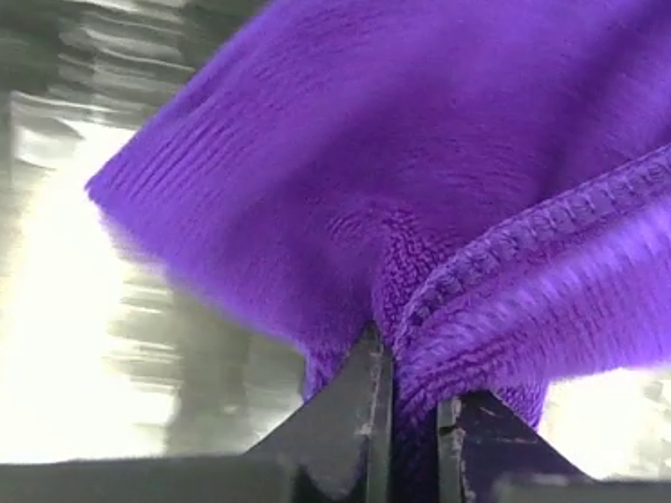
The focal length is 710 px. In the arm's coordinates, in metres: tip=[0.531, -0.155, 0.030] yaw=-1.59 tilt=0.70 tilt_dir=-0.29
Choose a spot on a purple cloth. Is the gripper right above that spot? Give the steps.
Purple cloth: at (626, 89)
Going straight down, the gripper lands at: (406, 324)
Gap right in the picture: about 0.046 m
Gap up in the picture: about 0.054 m
Picture right, in the arm's axes = (cos(yaw), sin(yaw)) = (cos(-1.59), sin(-1.59)) = (-0.019, -1.000)
Picture up, in the arm's axes = (-sin(yaw), cos(yaw)) = (1.000, -0.019)
Move = gap right * picture right + gap up * picture up = 0.046 * (-0.019, -1.000) + 0.054 * (1.000, -0.019) = (0.053, -0.047) m
Goal = tip + move = (0.531, -0.155) + (0.053, -0.047) = (0.584, -0.202) m
Length of the move = sqrt(0.053^2 + (-0.047)^2) = 0.071 m
Lined up (within 0.02 m)? 0.071 >= 0.02, so no
